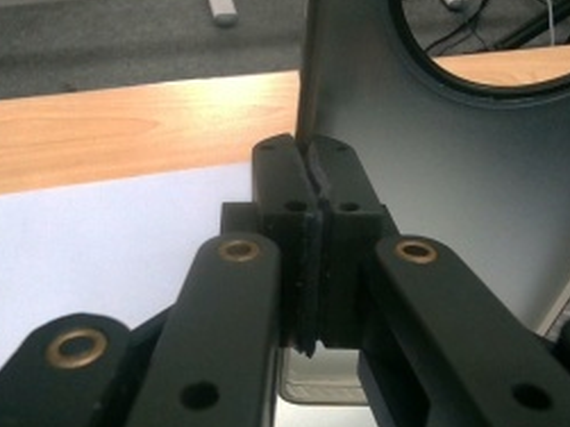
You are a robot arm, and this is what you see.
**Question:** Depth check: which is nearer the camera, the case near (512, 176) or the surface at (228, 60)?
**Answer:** the case near (512, 176)

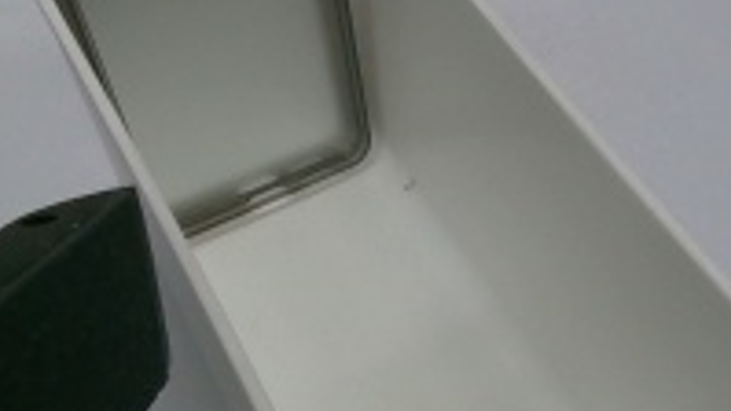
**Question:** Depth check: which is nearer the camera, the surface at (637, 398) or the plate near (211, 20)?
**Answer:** the surface at (637, 398)

